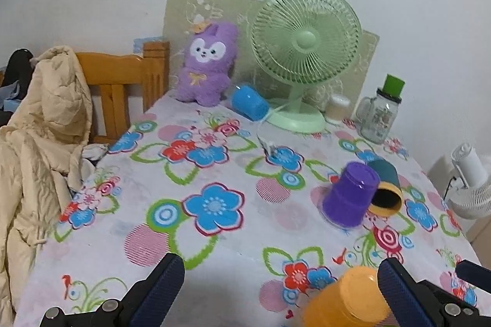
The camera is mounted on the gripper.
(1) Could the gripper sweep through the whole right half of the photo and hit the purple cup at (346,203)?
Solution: yes
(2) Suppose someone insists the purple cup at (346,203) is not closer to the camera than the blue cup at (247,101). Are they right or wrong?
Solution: wrong
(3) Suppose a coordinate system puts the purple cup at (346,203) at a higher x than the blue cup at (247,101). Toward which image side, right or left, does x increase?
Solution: right
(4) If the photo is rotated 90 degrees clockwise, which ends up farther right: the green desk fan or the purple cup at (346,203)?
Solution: the green desk fan
